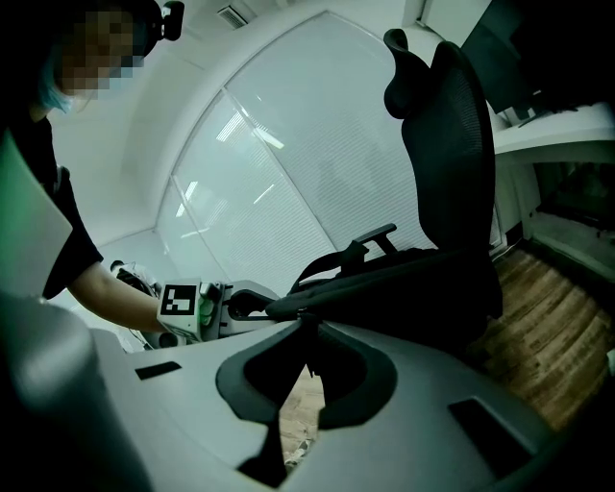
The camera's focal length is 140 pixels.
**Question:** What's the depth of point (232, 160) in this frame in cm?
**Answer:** around 109.9 centimetres

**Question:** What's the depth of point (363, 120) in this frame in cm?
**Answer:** around 73.2 centimetres

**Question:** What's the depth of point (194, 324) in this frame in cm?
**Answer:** around 16.9 centimetres

